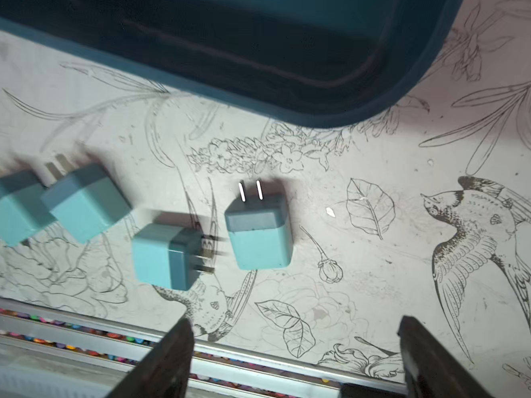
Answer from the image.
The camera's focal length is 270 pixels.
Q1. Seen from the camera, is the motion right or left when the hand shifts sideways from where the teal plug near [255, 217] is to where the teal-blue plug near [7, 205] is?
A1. left

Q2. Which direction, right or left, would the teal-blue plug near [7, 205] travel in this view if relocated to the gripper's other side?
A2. right

